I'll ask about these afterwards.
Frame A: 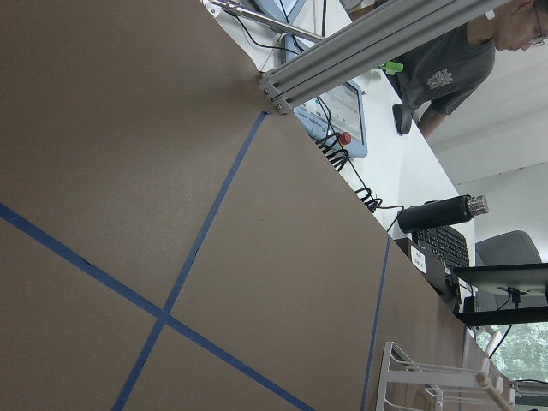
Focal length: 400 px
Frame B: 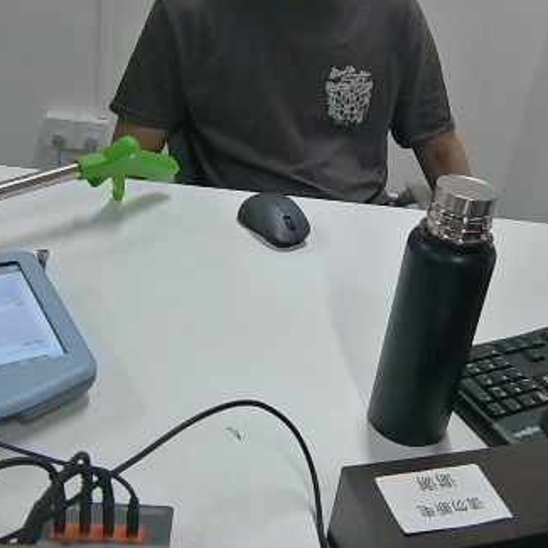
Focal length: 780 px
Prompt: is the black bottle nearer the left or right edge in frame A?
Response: right

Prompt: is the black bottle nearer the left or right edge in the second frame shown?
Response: right

